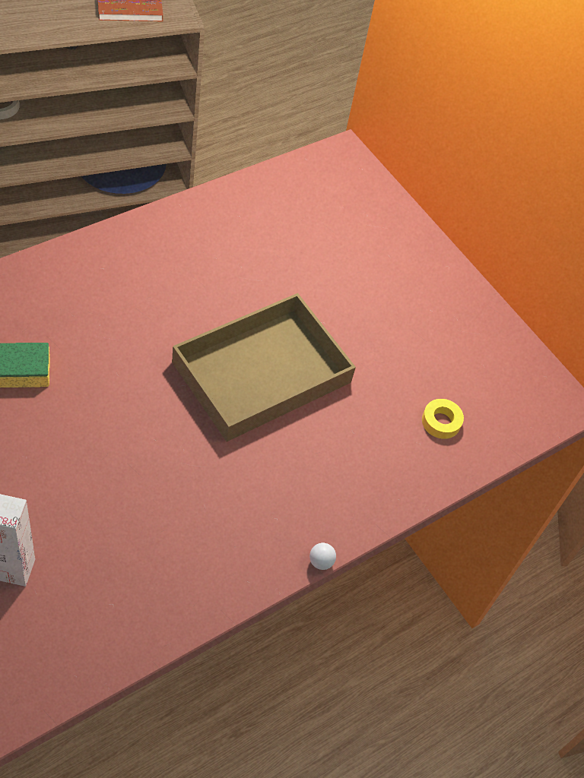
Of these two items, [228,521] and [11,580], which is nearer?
[11,580]

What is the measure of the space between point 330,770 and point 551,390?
0.961 meters

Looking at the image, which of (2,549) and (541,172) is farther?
(541,172)

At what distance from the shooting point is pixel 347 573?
8.086 ft

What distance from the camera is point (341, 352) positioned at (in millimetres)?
1682

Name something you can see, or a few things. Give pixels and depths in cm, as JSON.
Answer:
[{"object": "ball", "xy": [322, 556], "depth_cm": 149.0}]

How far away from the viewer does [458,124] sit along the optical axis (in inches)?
69.18

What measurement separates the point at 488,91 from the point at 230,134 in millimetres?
1652

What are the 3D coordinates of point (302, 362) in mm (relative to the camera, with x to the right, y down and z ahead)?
(16, -42, 1710)

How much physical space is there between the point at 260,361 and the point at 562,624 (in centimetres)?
115.7

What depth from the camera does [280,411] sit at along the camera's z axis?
1638 millimetres

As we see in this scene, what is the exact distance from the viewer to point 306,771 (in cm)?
220.5

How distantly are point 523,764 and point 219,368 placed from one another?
116.3 cm

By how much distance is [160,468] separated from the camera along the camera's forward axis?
5.166ft

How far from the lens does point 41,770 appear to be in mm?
2141

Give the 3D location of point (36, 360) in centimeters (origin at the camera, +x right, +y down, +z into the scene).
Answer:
(-37.7, -4.2, 161.1)

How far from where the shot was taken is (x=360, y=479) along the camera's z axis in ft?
5.272

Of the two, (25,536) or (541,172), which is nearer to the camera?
(25,536)
